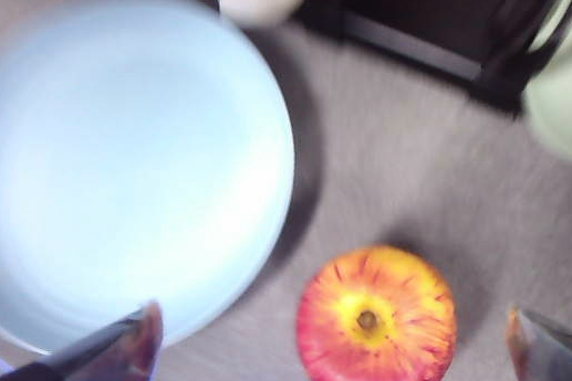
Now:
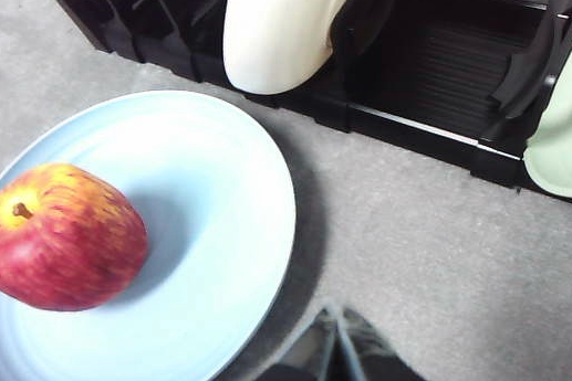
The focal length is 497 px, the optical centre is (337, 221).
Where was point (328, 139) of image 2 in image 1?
[320, 54]
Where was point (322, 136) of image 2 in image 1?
[314, 49]
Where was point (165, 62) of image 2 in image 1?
out of view
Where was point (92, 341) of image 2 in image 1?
[100, 269]
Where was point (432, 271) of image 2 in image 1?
[426, 200]
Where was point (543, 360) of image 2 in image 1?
[523, 283]
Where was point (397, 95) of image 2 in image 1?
[395, 4]
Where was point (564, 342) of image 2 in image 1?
[543, 267]
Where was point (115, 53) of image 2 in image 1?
out of view
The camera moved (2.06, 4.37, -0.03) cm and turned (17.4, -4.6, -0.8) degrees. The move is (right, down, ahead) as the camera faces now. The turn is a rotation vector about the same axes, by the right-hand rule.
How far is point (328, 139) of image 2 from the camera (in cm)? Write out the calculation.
Match in image 1: (320, 54)
Lens distortion: small
With the camera's turn undone = (320, 54) rotated by (-17.4, 4.6, 0.8) degrees = (361, 211)
Parallax in y = 211 − 139 = 72 px
Pixels from centre = 211 − 221 = -10 px
Depth = (focal length × move down − pixels from centre × move ahead) / parallax = (497 × 4.37 − (-10) × (-0.03)) / 72 = (2171.89 − 0.3) / 72 = 2171.59 / 72 = 30.2 cm
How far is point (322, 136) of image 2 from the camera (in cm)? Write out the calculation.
Match in image 1: (314, 49)
Lens distortion: small
With the camera's turn undone = (314, 49) rotated by (-17.4, 4.6, 0.8) degrees = (356, 206)
Parallax in y = 206 − 136 = 70 px
Pixels from centre = 206 − 221 = -15 px
Depth = (focal length × move down − pixels from centre × move ahead) / parallax = (497 × 4.37 − (-15) × (-0.03)) / 70 = (2171.89 − 0.45) / 70 = 2171.44 / 70 = 31.0 cm
